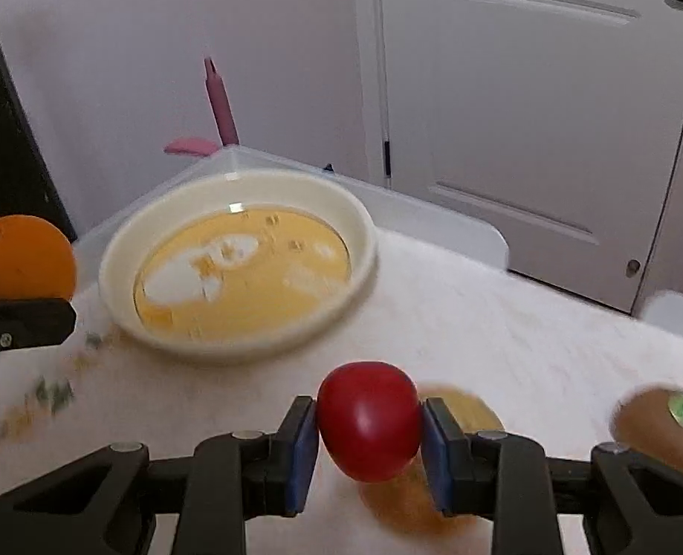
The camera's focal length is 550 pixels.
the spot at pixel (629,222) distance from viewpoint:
118.3 cm
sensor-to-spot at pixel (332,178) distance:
43.7 cm
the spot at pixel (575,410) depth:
29.3 cm
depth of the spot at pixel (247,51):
106.3 cm
